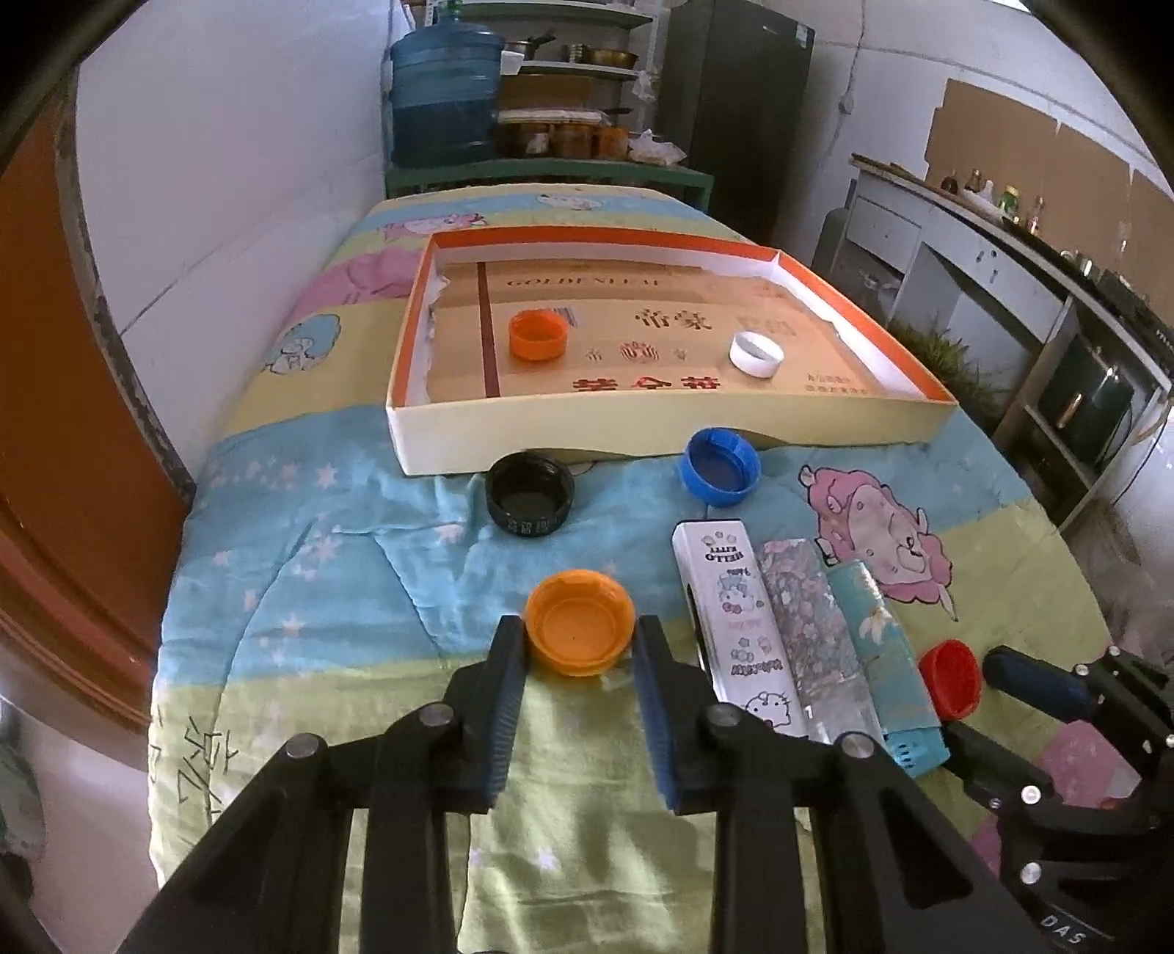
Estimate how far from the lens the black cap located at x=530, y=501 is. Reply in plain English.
Its depth is about 0.154 m.
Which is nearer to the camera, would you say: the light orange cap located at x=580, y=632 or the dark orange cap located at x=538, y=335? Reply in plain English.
Closer: the light orange cap
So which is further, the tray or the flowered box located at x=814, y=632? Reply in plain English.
I'd go with the tray.
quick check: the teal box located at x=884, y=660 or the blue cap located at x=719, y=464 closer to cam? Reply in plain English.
Looks like the teal box.
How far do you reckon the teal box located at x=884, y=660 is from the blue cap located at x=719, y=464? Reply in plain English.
They're about 0.098 m apart.
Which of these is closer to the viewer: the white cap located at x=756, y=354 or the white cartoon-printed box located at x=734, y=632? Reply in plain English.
Going with the white cartoon-printed box.
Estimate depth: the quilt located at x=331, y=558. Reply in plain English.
Depth: 0.137 m.
